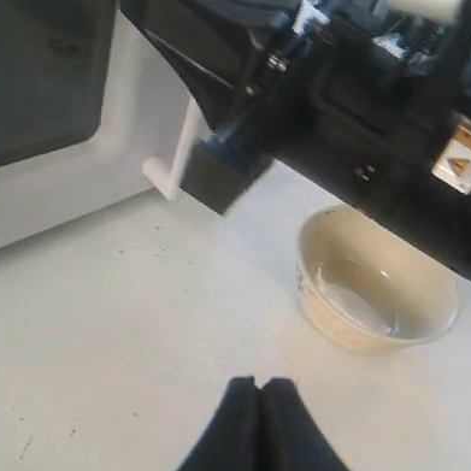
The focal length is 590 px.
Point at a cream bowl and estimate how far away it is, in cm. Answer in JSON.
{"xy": [376, 288], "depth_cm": 45.4}
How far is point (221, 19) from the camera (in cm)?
23.6
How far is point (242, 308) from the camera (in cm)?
42.5
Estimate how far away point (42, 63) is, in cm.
30.9
